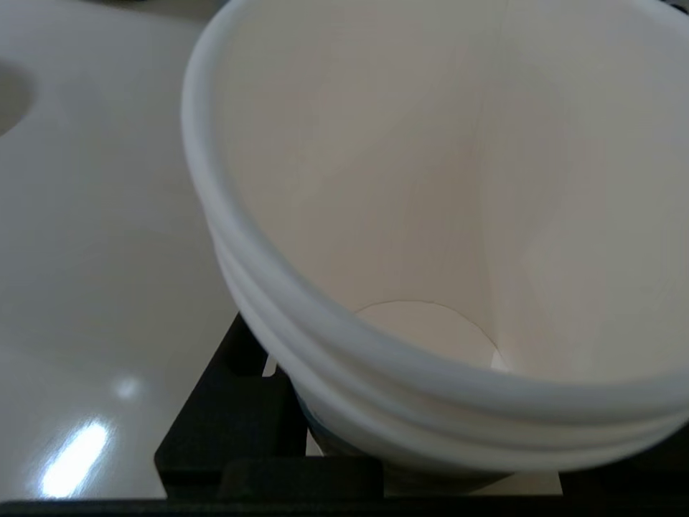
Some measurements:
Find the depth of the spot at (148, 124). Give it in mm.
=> 211 millimetres
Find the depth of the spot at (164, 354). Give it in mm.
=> 147 millimetres
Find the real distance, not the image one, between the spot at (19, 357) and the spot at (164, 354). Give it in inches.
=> 1.7 inches
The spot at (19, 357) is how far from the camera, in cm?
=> 14.8 centimetres
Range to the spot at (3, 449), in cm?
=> 13.2 centimetres
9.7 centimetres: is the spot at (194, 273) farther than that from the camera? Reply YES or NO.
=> YES
